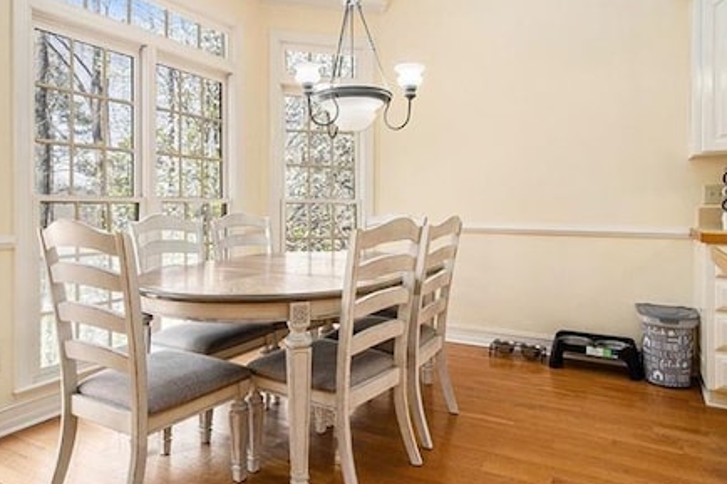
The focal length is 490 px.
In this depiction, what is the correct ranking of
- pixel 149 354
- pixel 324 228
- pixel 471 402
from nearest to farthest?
pixel 149 354 < pixel 471 402 < pixel 324 228

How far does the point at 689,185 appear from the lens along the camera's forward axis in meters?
3.18

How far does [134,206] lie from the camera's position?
9.89ft

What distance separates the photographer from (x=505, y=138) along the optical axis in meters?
3.70

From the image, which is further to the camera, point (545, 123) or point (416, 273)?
point (545, 123)

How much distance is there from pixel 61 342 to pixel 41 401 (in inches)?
43.5

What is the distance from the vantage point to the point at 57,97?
258 centimetres

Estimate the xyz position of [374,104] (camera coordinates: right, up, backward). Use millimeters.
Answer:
(47, 614, -2193)

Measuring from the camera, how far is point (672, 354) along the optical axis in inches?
117

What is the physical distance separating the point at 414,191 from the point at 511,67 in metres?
1.18

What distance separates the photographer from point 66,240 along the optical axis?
1540 mm

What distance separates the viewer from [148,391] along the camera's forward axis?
1580 mm

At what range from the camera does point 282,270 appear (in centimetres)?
223

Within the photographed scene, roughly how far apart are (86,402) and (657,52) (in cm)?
370

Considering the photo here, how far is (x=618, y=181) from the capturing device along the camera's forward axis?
3367 millimetres

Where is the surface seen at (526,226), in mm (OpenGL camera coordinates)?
(1192, 114, -3638)

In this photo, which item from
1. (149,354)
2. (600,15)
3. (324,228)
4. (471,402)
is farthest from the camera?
(324,228)

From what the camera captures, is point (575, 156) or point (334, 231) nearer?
point (575, 156)

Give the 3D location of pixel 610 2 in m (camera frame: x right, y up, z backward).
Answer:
(1.67, 1.62, -3.35)

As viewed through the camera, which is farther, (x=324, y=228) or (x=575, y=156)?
(x=324, y=228)

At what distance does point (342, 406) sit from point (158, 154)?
2.23m

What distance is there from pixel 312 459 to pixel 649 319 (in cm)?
220

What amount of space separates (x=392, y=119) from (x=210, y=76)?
150cm
